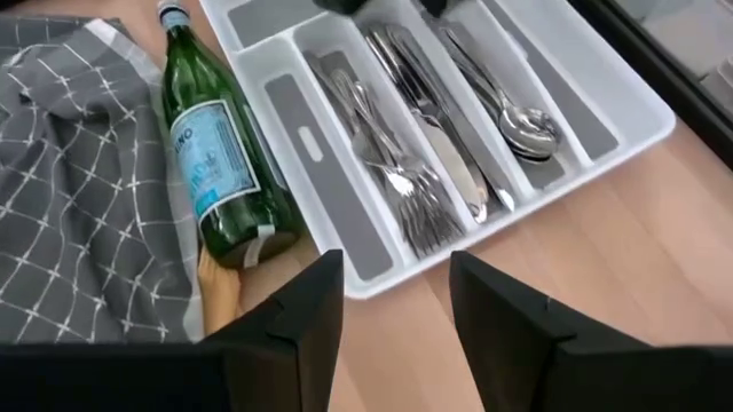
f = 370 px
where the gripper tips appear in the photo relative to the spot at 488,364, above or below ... above
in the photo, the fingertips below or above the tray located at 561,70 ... below
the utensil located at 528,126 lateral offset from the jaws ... 13.0 cm to the right
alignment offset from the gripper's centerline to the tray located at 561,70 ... 18.4 cm to the right, then 5.2 cm up
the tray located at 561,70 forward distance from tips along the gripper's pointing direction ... 29.9 cm
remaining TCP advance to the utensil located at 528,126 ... 23.2 cm
